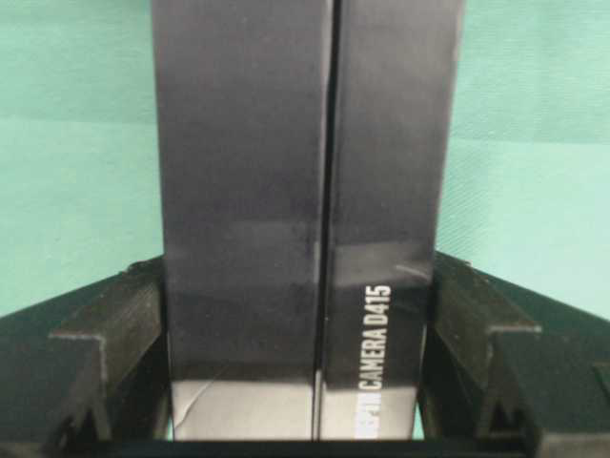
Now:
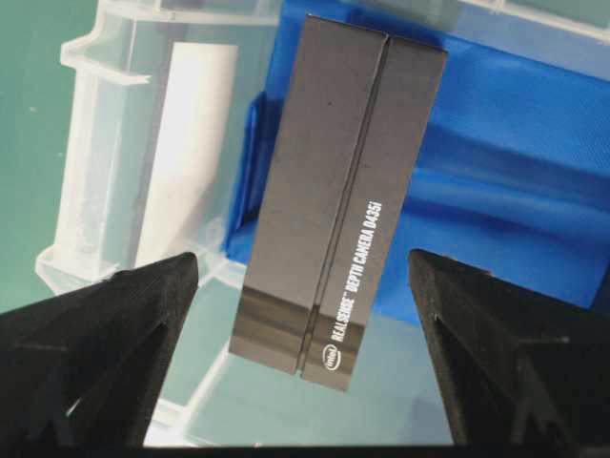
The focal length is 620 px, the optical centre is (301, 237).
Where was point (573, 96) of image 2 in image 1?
out of view
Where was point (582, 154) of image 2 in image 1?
out of view
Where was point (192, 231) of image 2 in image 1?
out of view
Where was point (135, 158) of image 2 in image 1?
out of view
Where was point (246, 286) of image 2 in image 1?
out of view
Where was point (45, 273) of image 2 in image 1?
out of view
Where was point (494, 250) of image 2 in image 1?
out of view
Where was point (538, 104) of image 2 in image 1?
out of view
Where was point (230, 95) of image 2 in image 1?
out of view
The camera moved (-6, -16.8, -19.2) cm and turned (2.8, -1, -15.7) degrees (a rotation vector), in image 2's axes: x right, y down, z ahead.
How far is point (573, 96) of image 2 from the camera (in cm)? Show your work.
Match in image 1: out of view, so can't triangulate
Depth ~ 27.7 cm
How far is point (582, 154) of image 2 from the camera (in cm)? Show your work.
Match in image 1: out of view, so can't triangulate
Depth ~ 28.7 cm
